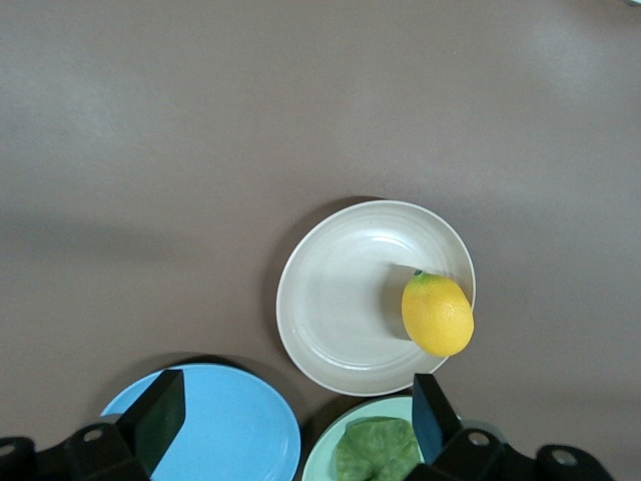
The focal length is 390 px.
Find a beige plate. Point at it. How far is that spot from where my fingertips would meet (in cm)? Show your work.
Where the fingertips would meet: at (299, 391), depth ≈ 16.4 cm
Beige plate: at (341, 301), depth ≈ 38.2 cm
Forward = object depth - fingertip depth = 38.2 - 16.4 = 21.8 cm
Right of the fingertips ≈ 2.7 cm
Down from the fingertips ≈ -0.7 cm
Total distance = √(forward² + right² + down²) = √(21.8² + 2.7² + (-0.7)²) = 22.0 cm
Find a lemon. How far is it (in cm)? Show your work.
Pixel: (437, 315)
Edge pixels: (427, 354), (447, 276)
Size in the image = √((447 - 427)² + (354 - 276)²) = 81 px
Physical size ≈ 7.5 cm
Distance = focal length × physical size / size in the image = 390 × 7.5 / 81 = 36.1 cm
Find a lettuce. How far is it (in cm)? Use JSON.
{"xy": [377, 451], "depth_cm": 41.9}
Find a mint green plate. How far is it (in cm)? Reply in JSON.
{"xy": [327, 459], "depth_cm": 41.5}
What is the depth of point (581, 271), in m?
0.432
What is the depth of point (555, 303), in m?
0.435
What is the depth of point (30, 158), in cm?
31.6
